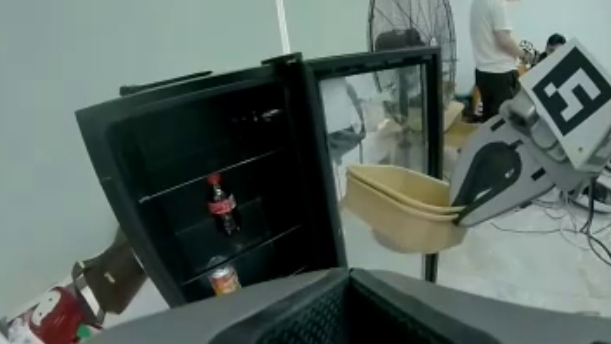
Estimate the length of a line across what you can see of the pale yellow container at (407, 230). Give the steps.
Physical size ≈ 14.3 cm
Edges: (344, 197), (454, 246)
Size in pixels = √((454 − 344)² + (246 − 197)²) = 120 px
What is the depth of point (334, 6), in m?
2.010
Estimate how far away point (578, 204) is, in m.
1.407
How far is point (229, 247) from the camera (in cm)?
64.7
